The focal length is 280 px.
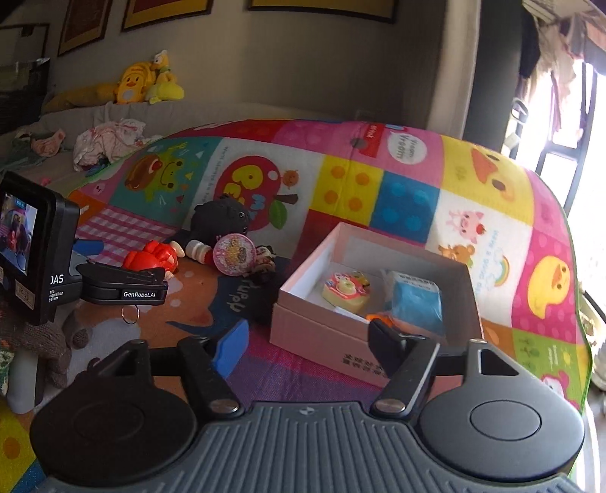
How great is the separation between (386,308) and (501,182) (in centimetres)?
33.7

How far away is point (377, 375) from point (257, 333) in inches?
5.01

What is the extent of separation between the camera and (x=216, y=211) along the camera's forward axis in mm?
382

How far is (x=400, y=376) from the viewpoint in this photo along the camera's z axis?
2.74 inches

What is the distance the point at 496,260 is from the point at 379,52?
1065 mm

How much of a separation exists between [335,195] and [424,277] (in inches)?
7.30

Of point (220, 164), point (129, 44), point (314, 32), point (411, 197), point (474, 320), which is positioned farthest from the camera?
point (129, 44)

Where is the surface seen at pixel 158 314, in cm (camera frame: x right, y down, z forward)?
(-16.2, 6.4, 27.5)

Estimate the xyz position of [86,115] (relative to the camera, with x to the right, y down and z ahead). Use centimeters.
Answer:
(-127.0, -80.9, 110.6)

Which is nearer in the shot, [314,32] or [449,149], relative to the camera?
[449,149]

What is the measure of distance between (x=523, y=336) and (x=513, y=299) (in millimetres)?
70

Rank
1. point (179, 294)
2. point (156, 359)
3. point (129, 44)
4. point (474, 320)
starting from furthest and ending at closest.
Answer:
point (129, 44), point (179, 294), point (474, 320), point (156, 359)

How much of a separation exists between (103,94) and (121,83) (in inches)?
4.74

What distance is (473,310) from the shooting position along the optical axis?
266mm

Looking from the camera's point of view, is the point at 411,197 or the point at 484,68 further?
the point at 484,68

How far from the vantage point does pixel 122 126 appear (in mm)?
931

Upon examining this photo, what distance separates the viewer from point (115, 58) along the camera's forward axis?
1127 mm

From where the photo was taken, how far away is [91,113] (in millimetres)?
1098

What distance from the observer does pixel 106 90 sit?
107.5 cm

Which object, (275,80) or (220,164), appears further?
(275,80)

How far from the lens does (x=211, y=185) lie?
46.2 centimetres

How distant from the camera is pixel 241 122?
51.9 cm

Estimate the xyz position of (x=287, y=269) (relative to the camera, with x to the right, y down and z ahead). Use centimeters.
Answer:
(-2.8, 1.8, 40.0)
